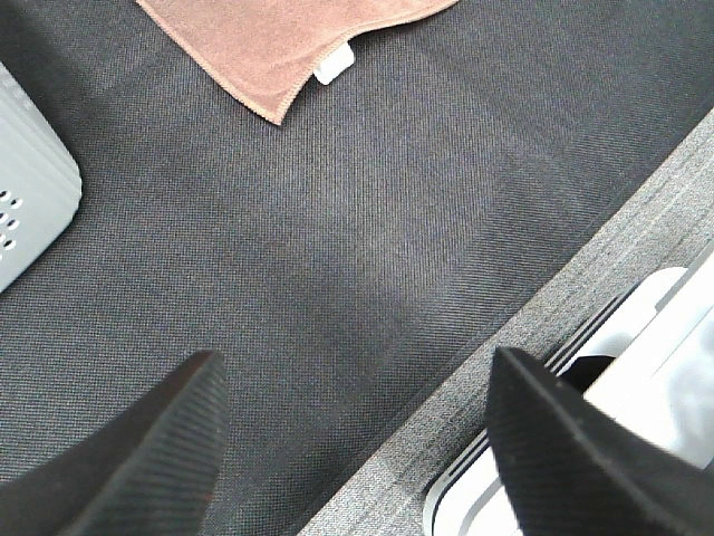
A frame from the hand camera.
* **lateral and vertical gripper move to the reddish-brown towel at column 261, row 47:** 0.061 metres left, 0.063 metres up.
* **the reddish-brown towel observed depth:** 0.387 metres.
